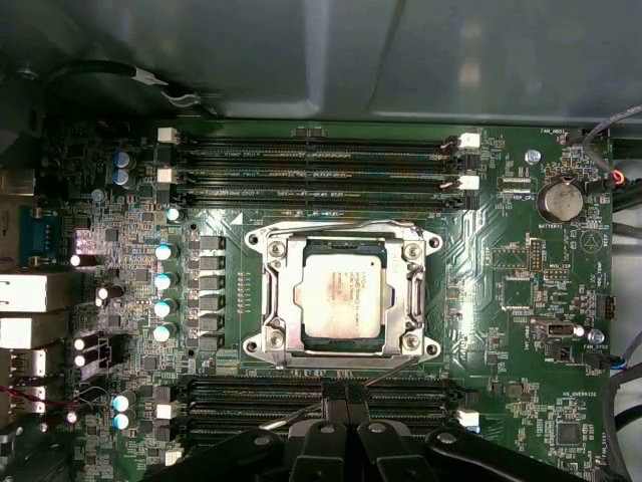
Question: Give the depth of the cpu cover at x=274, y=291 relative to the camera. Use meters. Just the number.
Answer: 0.203

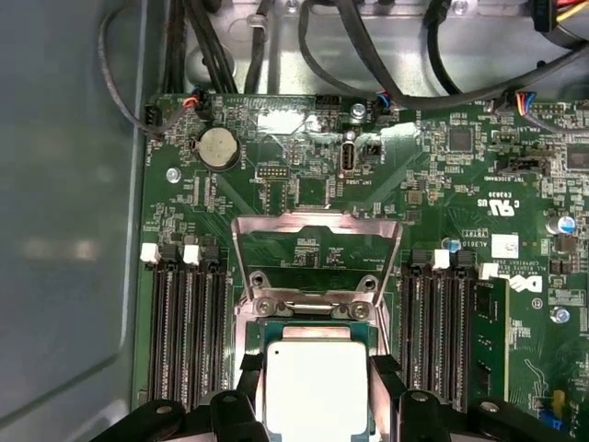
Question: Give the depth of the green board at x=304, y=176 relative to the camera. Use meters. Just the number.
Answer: 0.186

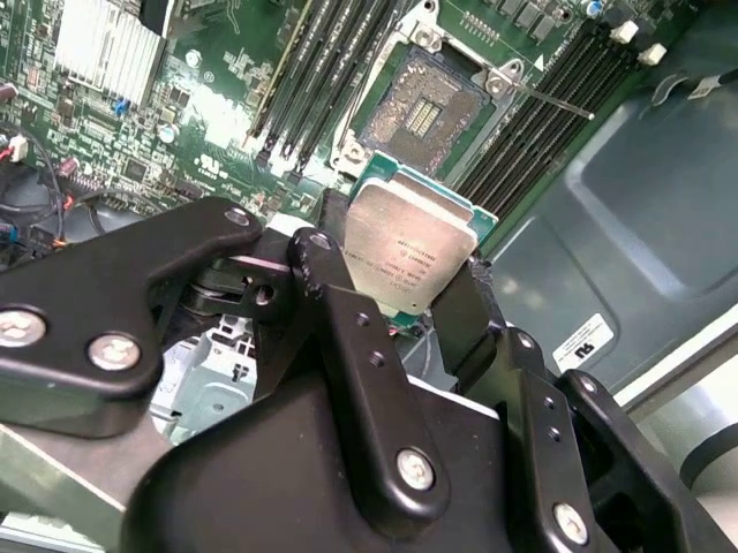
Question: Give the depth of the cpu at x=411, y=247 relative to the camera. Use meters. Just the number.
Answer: 0.146

